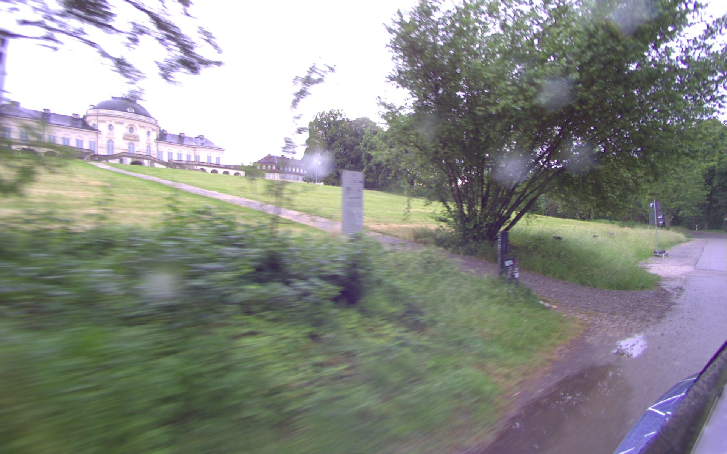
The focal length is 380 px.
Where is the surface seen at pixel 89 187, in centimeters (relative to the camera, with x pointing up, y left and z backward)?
(146, 1146, -1600)

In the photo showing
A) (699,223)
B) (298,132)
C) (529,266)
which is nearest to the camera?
(298,132)

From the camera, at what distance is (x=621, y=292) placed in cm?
781

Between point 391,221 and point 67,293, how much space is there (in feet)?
41.8

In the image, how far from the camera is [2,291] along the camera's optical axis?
2909 mm

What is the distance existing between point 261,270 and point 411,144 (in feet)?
23.6

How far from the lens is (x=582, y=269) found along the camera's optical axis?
34.6ft

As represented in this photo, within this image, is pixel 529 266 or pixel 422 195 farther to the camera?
pixel 422 195

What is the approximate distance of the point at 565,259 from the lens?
1063cm

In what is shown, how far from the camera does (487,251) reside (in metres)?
10.3

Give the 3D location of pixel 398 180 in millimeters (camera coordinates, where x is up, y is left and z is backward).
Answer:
(1386, -1366, -12861)

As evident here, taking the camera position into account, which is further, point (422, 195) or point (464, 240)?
point (422, 195)

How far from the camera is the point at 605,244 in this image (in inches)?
533

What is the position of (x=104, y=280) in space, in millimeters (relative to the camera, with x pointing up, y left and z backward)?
(-529, 2410, -3561)

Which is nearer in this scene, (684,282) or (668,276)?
(684,282)

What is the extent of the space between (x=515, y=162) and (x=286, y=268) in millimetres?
7101

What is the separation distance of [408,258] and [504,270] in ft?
5.66

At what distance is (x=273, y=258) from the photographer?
17.7ft

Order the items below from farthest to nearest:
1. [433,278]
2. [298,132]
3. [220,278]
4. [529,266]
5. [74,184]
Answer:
[74,184], [529,266], [433,278], [298,132], [220,278]

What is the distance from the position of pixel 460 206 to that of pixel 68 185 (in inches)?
607

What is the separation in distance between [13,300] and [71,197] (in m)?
10.8

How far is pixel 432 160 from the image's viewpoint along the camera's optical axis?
10.9m

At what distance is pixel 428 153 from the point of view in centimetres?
1052
